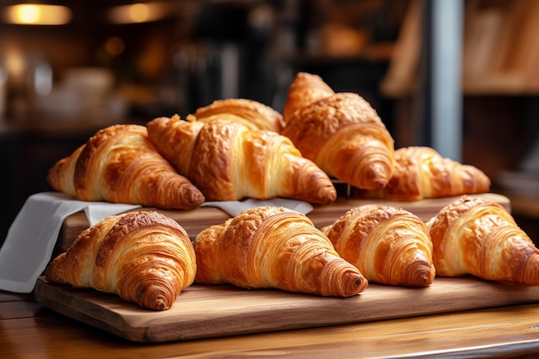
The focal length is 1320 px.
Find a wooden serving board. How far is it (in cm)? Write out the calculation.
Location: (317, 213)
Endpoints: (62, 231), (506, 200)
Span in pixels = sqrt((506 - 62)^2 + (231 - 200)^2) = 445 px
Actual span ≈ 33.1 cm
Depth = focal length * actual span / span in pixels = 1320 * 33.1 / 445 = 98.2 cm
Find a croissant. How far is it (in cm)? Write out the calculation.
Location: (239, 162)
Endpoints: (148, 133), (334, 189)
Span in pixels = sqrt((334 - 148)^2 + (189 - 133)^2) = 194 px
Actual span ≈ 14.9 cm
Depth = focal length * actual span / span in pixels = 1320 * 14.9 / 194 = 101.4 cm
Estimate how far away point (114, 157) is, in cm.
101.8
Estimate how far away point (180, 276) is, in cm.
86.9
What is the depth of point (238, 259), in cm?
89.2
